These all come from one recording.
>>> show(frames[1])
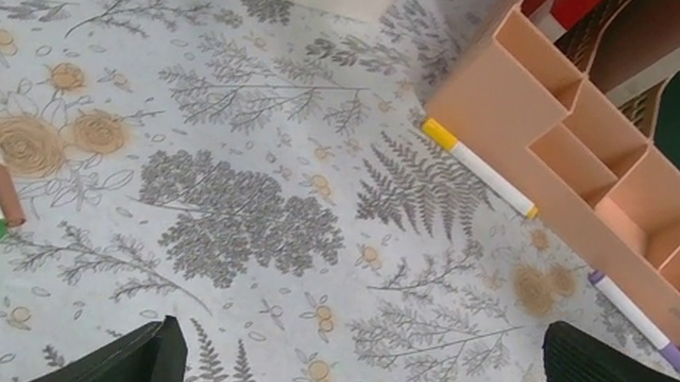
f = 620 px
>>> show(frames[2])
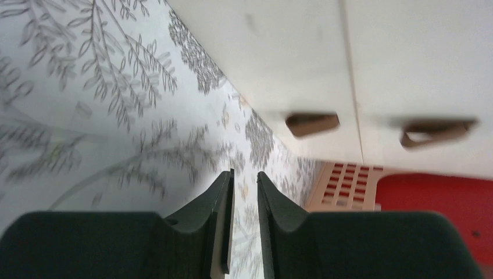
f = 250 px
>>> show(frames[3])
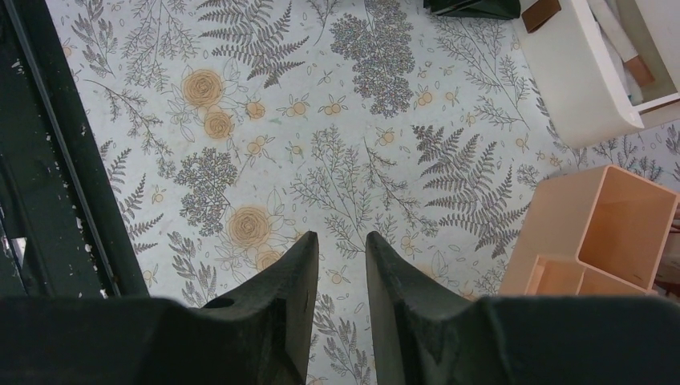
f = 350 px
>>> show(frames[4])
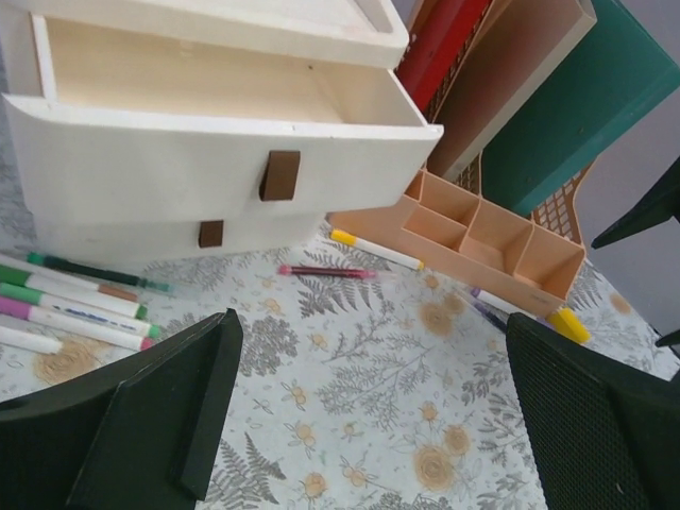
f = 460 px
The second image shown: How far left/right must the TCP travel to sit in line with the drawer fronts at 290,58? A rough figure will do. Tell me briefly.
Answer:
Probably 24 millimeters right.
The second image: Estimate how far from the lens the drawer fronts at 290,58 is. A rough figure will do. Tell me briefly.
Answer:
129 millimeters or so.
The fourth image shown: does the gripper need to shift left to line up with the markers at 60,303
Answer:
yes
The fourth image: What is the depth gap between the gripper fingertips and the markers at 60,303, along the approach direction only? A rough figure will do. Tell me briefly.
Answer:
Around 128 millimeters to go.
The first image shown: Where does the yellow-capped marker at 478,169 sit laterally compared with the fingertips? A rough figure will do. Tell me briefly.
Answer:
Looks like 92 millimeters right.
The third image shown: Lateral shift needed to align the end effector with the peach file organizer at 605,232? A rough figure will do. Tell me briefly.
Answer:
About 243 millimeters right.
